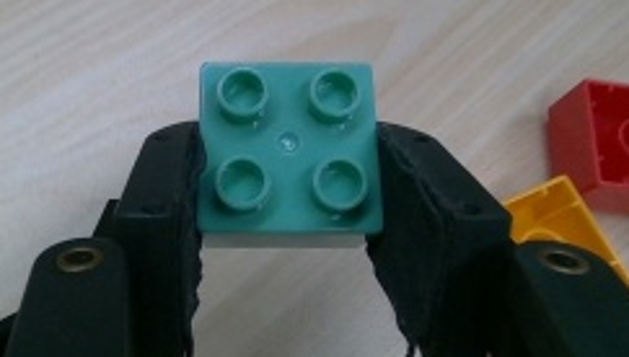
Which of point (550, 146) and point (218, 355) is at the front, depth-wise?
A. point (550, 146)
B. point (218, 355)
B
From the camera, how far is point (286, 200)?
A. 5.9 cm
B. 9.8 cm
B
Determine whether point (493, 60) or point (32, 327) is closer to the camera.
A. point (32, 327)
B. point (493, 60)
A
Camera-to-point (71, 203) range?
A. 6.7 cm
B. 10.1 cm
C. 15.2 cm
C
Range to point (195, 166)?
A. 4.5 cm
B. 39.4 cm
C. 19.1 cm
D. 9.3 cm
D
